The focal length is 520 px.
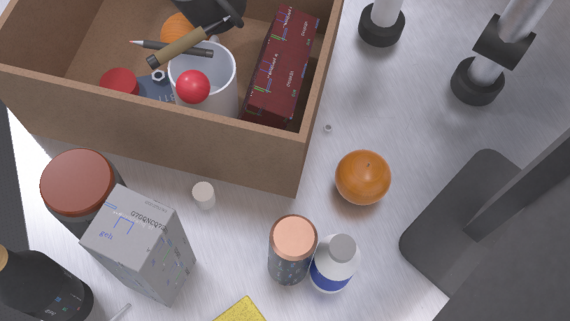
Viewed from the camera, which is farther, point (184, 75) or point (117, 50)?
point (117, 50)

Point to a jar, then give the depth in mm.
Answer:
(77, 187), 568 mm

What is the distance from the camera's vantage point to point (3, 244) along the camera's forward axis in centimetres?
138.9

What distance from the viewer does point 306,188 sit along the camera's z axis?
0.732 metres

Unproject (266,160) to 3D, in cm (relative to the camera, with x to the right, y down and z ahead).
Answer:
(-2.3, 0.0, 63.5)

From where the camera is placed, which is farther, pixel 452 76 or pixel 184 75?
pixel 452 76

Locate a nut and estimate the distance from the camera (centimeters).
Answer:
(159, 80), 78.2 centimeters

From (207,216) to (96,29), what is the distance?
1.220 feet

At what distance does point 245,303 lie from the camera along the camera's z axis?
0.624 metres

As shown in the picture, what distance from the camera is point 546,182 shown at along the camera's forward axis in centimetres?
52.4

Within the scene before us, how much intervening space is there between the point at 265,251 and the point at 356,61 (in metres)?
0.343

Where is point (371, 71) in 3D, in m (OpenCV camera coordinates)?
(0.136, -0.141, 0.823)

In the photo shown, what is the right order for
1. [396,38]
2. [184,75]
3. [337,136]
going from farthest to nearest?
[396,38], [337,136], [184,75]

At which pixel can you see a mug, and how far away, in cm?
(209, 3), 66.2 cm

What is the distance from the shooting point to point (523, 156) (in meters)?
0.770

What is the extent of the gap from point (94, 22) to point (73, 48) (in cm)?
6.8

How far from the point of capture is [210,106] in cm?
68.4

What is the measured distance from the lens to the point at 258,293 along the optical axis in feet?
2.183

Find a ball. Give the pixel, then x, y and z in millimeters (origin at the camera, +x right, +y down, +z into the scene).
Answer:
(192, 87), at (-110, -88, 617)

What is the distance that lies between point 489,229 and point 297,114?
0.310 metres

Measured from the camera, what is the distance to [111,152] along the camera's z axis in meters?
0.738
